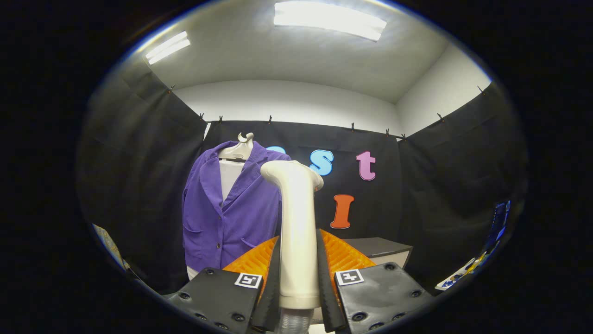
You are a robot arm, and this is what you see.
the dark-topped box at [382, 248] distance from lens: 21.8 inches
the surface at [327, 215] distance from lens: 44.8 inches
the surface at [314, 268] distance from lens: 3.4 inches
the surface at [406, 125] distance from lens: 77.2 inches
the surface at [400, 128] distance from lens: 84.1 inches
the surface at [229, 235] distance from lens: 17.1 inches
